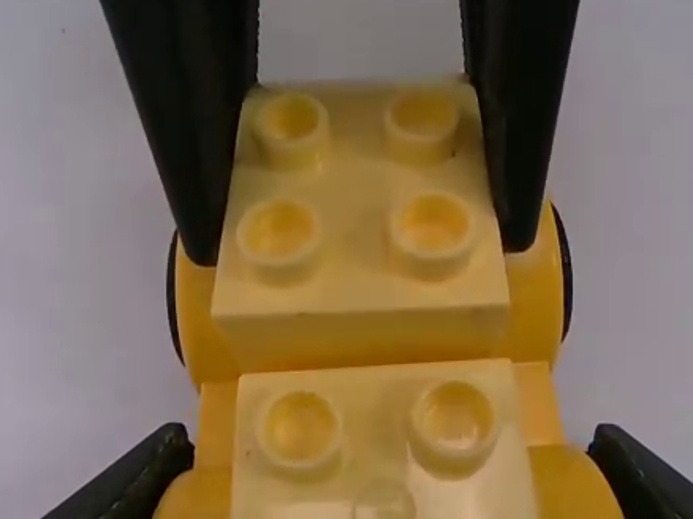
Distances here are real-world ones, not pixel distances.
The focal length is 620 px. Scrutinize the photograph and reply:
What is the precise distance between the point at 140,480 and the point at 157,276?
0.178 ft

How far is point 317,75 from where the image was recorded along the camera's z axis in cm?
15.0

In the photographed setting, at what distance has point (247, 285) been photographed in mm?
74

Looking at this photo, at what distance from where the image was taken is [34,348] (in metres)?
0.118

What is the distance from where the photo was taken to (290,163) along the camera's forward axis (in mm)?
81

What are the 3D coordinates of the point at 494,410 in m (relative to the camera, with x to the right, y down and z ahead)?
(0.017, 0.017, 0.069)

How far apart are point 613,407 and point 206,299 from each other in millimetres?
72

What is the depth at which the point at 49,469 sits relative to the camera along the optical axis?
0.352 ft

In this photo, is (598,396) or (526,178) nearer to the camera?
(526,178)

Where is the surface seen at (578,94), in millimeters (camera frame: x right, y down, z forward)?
(55, -40, 143)

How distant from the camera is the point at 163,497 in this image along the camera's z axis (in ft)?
0.251

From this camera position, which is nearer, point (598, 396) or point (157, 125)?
point (157, 125)

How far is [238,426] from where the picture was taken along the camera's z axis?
7.2 cm

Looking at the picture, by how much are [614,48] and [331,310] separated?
0.120 metres

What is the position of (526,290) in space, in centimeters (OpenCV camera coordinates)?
(2.6, 0.4, 8.8)

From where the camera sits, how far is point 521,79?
0.209ft

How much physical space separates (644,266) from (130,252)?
103 mm

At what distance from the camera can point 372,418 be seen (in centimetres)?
7.2

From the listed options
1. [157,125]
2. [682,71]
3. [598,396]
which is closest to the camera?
[157,125]

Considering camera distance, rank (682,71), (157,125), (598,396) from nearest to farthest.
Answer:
1. (157,125)
2. (598,396)
3. (682,71)

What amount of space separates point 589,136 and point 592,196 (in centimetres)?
1.7

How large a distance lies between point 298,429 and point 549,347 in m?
0.042
